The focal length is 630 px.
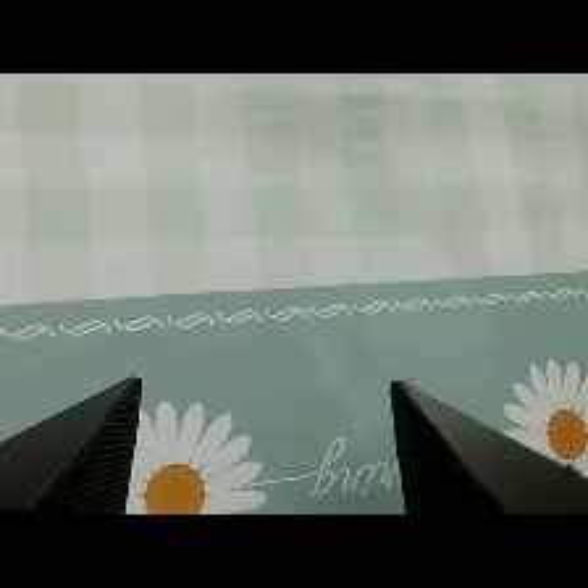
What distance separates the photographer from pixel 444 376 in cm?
47.6

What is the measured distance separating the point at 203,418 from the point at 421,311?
0.607 ft

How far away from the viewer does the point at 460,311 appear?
491mm

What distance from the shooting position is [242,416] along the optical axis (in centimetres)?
42.5

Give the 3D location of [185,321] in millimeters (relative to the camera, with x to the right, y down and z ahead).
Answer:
(-60, 12, 427)

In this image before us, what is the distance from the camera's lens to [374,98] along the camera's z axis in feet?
1.66

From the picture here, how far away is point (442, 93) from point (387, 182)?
0.333 feet

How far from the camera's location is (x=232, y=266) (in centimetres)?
44.4

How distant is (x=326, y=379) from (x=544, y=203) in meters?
0.25

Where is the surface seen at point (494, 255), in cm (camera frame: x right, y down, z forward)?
(17.8, -3.9, 51.0)

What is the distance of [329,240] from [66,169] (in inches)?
7.53

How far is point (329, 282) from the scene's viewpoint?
463 mm

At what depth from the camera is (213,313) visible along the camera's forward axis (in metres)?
0.43

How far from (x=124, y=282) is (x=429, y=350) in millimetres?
229

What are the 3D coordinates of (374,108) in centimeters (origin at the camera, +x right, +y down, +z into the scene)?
(8.0, -15.6, 50.4)

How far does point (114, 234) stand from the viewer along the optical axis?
424 millimetres

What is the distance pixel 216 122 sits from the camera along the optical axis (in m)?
0.46

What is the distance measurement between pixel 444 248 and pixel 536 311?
94 mm
